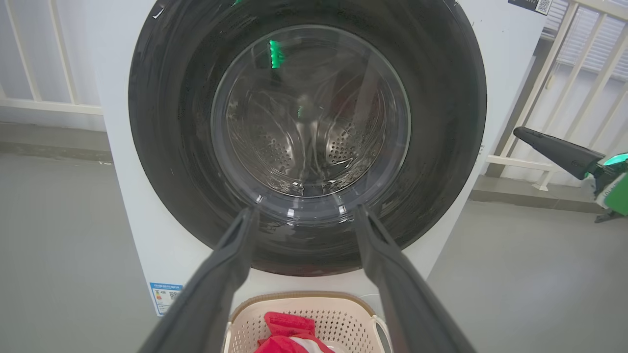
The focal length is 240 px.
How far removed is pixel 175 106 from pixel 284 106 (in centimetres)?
15.5

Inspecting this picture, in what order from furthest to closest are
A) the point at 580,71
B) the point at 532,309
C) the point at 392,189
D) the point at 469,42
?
the point at 580,71
the point at 532,309
the point at 392,189
the point at 469,42

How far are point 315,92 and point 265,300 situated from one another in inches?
16.81

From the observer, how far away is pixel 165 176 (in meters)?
0.352

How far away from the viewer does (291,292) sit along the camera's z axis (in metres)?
0.528

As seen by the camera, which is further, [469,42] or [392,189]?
[392,189]

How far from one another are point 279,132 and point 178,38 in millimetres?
185

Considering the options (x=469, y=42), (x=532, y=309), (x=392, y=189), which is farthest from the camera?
(x=532, y=309)

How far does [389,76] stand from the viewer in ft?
1.099

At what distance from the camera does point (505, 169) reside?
1.695 metres

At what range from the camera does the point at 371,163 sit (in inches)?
16.73

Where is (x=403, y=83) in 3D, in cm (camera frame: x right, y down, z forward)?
(12.2, -15.1, 33.4)

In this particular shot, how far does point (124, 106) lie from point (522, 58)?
59.1 centimetres

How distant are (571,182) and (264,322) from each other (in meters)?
2.258

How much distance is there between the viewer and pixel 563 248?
1.127 m

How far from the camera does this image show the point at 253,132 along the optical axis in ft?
1.314

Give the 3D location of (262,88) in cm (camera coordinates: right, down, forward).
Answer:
(-8.3, -15.5, 35.9)

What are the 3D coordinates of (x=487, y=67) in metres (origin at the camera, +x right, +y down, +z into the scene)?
(0.253, -0.184, 0.344)

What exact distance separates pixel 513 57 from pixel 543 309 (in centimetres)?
88.9

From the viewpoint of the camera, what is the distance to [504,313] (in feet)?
2.447

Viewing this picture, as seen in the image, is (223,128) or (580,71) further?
(580,71)

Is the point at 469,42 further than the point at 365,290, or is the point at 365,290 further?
the point at 365,290

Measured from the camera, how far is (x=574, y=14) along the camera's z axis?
1144 mm
